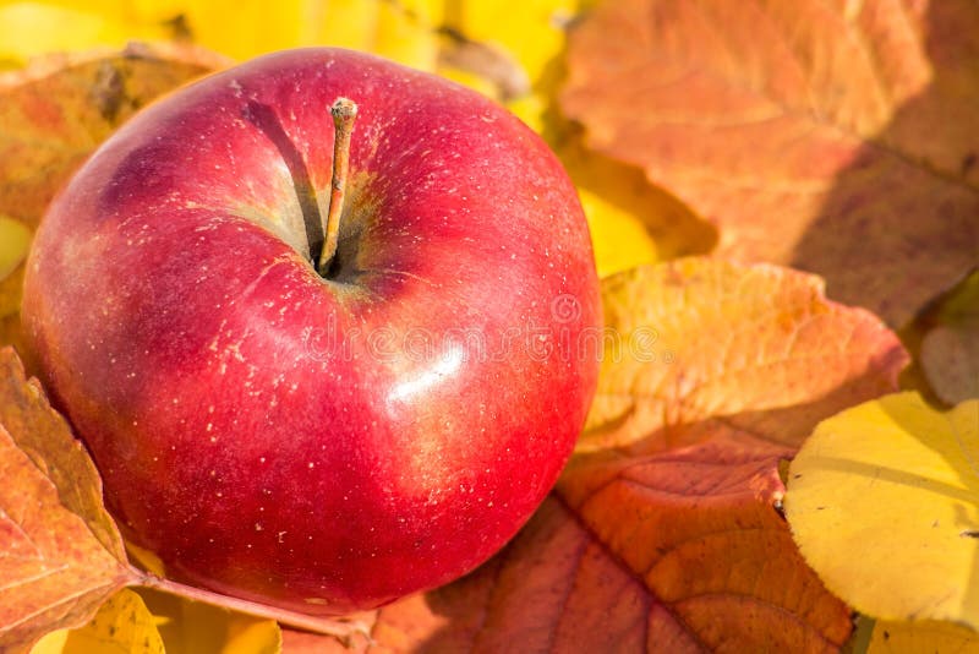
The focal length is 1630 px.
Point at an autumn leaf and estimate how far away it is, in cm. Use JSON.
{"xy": [731, 357], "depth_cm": 24.9}
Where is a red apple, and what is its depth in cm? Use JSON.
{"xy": [307, 358], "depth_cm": 19.3}
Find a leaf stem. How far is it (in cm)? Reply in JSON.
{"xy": [263, 610], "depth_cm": 21.2}
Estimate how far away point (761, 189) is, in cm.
28.3
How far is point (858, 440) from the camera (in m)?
0.214
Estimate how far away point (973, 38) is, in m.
0.287
